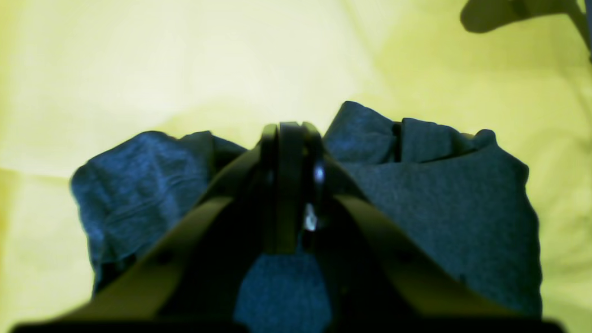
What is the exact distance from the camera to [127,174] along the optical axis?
15.0 cm

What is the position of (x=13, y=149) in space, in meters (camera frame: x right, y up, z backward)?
(-0.158, 0.009, -0.164)

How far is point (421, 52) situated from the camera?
232 millimetres

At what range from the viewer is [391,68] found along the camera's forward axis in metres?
0.22

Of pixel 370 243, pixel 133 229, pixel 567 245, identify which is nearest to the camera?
pixel 370 243

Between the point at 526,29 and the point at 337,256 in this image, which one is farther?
the point at 526,29

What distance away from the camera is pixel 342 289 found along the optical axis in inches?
3.29

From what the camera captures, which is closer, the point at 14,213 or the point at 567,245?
the point at 14,213

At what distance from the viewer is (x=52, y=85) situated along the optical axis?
6.76 inches

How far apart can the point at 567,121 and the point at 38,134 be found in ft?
1.21

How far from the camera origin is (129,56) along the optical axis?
18.2 cm

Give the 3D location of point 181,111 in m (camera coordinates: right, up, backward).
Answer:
(-0.070, 0.033, -0.185)

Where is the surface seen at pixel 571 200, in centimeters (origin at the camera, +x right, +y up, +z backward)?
(20.4, -2.5, -23.2)

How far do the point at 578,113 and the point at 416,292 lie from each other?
0.29m

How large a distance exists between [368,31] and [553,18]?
174 millimetres

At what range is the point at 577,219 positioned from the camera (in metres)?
0.23

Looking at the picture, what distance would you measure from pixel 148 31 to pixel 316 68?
0.358ft

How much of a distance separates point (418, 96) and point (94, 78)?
0.21 metres

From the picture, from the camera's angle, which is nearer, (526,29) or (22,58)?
(22,58)

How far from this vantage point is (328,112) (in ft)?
0.69

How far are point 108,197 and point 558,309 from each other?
0.30m

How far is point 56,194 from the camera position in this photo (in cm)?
16.4

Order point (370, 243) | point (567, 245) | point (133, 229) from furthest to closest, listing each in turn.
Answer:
point (567, 245) → point (133, 229) → point (370, 243)
